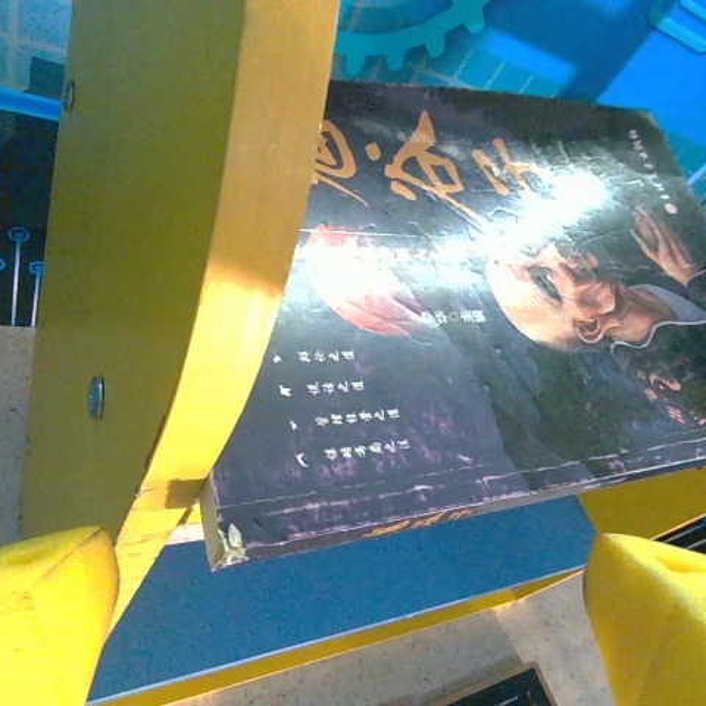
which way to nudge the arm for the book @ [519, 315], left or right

right

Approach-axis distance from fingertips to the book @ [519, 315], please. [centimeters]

8.1

